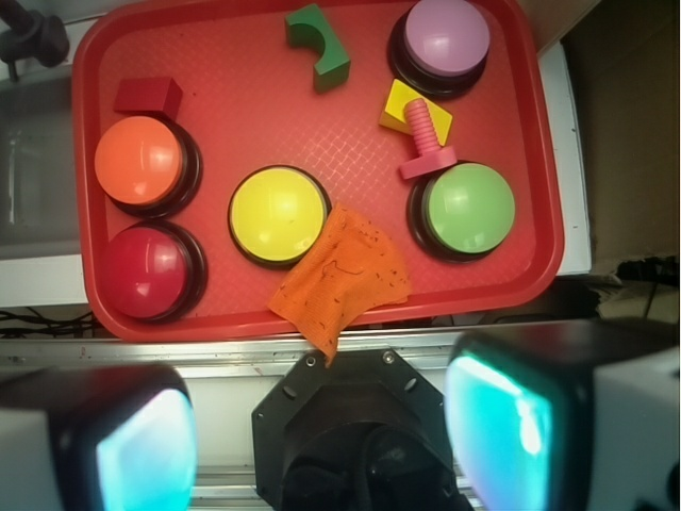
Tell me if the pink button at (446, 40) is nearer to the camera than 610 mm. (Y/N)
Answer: Y
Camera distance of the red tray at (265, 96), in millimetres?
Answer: 308 mm
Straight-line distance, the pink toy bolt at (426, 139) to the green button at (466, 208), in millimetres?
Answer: 63 mm
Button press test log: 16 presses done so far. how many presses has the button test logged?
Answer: 16 presses have been logged so far.
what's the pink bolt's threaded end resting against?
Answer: Its threaded end is on the yellow block.
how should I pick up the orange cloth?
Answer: Pinch a fold of the fabric and lift it straight up so it doesn't drag the button beside it.
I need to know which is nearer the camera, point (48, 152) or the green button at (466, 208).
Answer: the green button at (466, 208)
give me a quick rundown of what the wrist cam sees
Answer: A red tray holds several round dome buttons in different colours, along with a few toy blocks, a pink toy bolt and an orange cloth. The gripper's two fingers show at the bottom corners, with a cyan glow on them.
